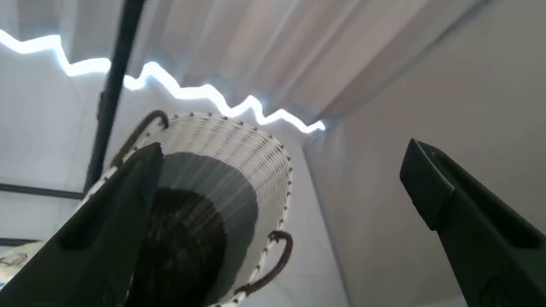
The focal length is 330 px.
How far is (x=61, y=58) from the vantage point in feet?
3.56

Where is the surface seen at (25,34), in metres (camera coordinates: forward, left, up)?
(1.029, 0.826, 0.398)

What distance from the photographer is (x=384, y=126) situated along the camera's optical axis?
1213 millimetres

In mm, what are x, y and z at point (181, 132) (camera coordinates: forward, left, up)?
(661, 190, 44)

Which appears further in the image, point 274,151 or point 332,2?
point 332,2

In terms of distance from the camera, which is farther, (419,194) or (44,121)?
(44,121)

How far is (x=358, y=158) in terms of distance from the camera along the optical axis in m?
1.28

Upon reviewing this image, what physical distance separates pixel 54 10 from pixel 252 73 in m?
0.73

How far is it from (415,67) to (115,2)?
103.9 cm

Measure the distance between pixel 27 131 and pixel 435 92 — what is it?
4.158 ft

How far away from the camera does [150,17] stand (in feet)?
3.52

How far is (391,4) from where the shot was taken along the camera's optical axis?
1.12m

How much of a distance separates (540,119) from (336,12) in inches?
27.03

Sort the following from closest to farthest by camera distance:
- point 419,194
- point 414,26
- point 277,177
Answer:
1. point 419,194
2. point 277,177
3. point 414,26

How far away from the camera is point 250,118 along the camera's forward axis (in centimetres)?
148.4

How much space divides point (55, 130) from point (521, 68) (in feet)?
4.41

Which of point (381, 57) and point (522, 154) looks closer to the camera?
point (522, 154)

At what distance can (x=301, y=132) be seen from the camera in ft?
5.23

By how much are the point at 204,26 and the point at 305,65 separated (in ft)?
1.41

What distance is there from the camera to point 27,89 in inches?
37.98

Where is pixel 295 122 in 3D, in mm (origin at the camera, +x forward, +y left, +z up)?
(1591, -108, 152)

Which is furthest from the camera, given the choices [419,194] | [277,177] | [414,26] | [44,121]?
[414,26]

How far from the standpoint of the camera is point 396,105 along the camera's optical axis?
1.19 metres
